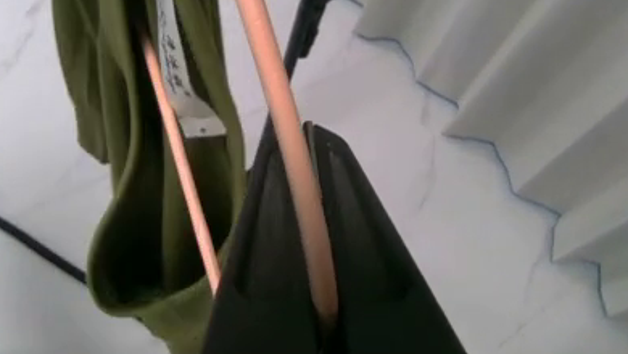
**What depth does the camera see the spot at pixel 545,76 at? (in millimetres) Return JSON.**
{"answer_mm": 1267}

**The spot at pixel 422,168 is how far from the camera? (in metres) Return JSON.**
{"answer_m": 1.445}

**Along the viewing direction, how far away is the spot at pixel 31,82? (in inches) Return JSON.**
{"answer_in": 49.1}

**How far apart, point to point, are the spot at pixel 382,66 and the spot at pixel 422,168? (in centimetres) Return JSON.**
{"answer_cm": 34.8}

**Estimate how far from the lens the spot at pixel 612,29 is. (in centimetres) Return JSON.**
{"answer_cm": 111.1}

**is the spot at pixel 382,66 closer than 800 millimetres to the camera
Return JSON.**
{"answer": false}

